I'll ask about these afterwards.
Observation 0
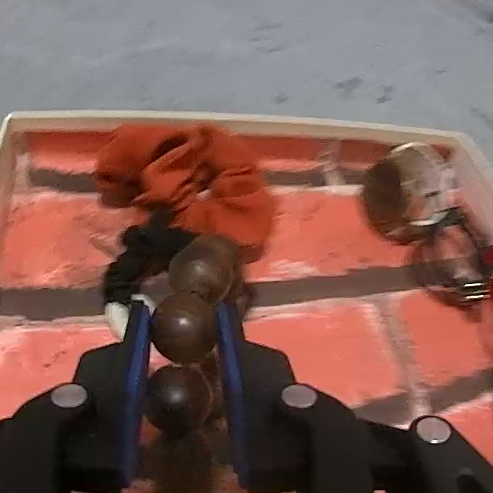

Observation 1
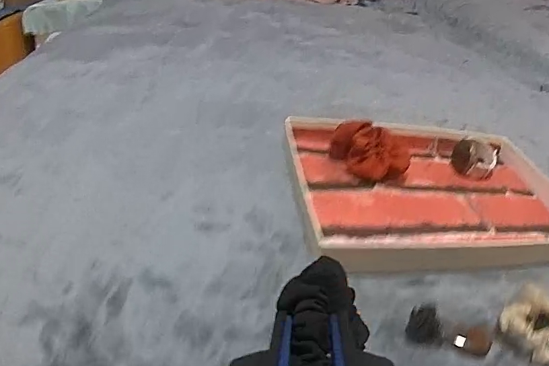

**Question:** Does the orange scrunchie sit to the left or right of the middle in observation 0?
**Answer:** left

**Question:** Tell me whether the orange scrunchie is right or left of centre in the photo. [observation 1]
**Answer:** right

